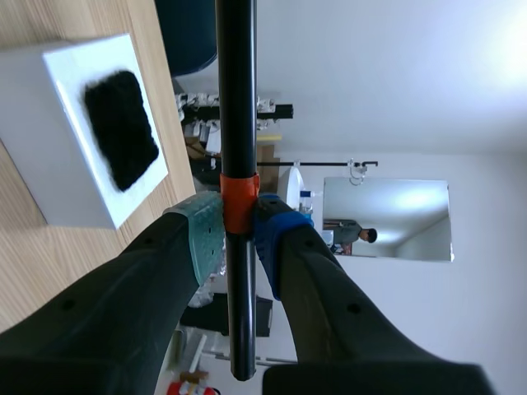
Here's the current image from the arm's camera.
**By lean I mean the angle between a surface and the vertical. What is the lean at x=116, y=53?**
89°

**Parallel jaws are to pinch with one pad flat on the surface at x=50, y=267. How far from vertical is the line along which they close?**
0°

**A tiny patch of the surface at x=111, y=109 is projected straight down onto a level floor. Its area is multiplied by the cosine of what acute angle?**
5°

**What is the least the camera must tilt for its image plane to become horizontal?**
78°

